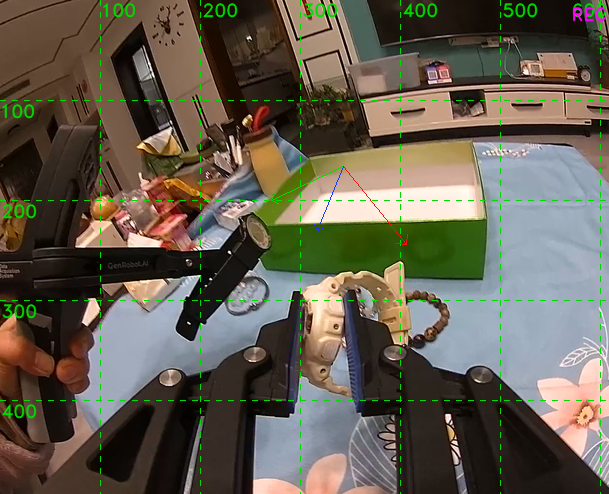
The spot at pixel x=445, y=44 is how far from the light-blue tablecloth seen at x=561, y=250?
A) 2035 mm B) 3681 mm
A
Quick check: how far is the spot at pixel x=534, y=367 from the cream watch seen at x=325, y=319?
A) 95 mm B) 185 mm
B
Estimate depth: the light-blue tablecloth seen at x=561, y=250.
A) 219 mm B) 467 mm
A
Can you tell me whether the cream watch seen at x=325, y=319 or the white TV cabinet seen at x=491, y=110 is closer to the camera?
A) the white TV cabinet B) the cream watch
B
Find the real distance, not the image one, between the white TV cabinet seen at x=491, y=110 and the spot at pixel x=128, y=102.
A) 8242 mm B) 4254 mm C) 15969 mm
B
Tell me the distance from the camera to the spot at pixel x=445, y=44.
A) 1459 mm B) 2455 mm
A
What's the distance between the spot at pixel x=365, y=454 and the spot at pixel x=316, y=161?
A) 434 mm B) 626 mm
A
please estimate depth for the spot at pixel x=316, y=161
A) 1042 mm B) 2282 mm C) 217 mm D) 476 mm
D
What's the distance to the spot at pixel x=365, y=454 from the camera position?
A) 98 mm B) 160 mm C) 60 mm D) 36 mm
B
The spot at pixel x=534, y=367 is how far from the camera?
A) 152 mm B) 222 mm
A
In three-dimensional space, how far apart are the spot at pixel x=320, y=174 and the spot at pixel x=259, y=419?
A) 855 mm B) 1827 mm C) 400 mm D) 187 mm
C
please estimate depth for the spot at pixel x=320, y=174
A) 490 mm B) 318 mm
A
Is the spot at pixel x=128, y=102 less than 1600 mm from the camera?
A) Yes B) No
B
